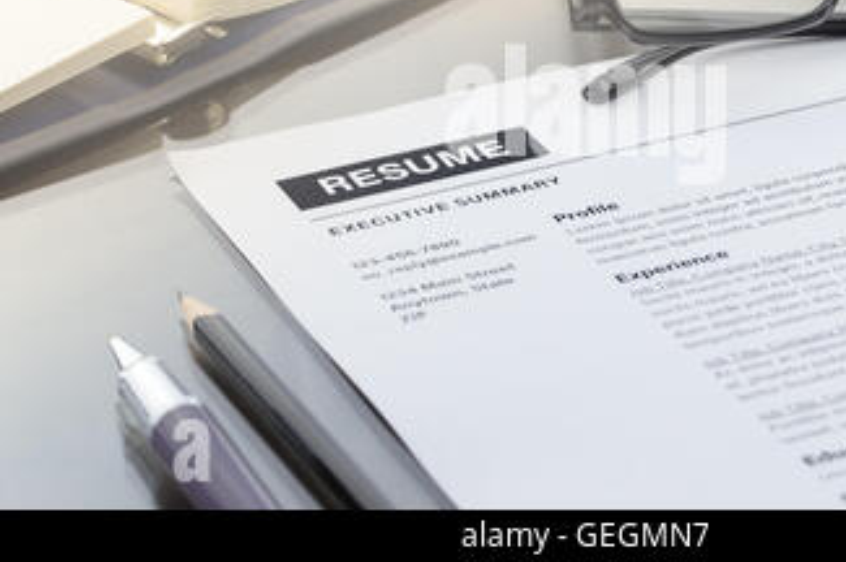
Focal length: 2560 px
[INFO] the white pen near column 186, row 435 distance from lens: 47.1 cm
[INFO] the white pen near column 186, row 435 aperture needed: 1.2 cm
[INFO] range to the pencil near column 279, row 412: 48.1 cm
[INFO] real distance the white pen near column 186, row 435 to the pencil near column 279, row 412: 1.9 cm
